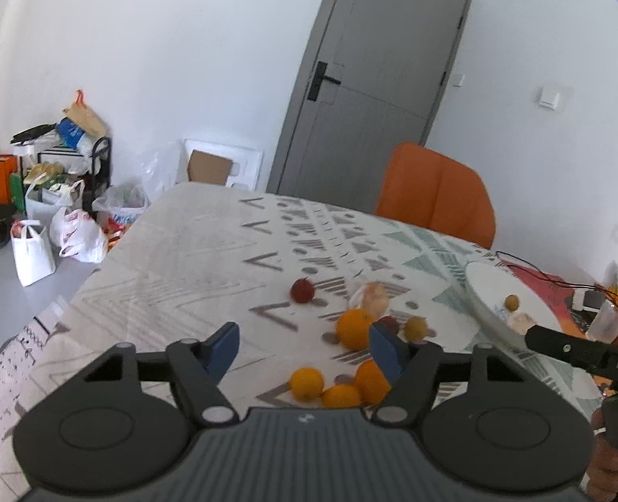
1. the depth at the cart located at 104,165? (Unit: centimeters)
139.1 cm.
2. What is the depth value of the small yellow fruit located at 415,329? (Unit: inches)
11.1 in.
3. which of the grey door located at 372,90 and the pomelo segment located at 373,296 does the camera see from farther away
The grey door.
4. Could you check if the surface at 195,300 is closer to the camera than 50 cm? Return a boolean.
True
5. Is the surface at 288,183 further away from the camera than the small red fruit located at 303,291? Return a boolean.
True
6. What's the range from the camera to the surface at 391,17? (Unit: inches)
50.2 in.
